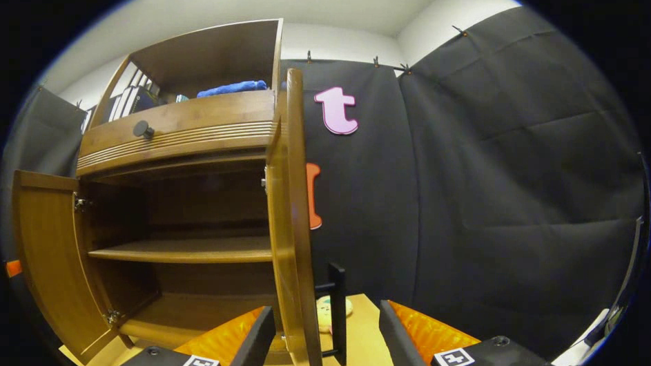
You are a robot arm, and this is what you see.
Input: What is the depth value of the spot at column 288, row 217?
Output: 5.7 inches
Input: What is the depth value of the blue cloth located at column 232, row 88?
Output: 17.7 inches
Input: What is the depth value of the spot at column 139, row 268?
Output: 21.3 inches
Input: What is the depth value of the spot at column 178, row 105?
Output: 15.3 inches
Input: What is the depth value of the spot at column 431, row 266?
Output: 33.8 inches
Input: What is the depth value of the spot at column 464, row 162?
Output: 30.9 inches
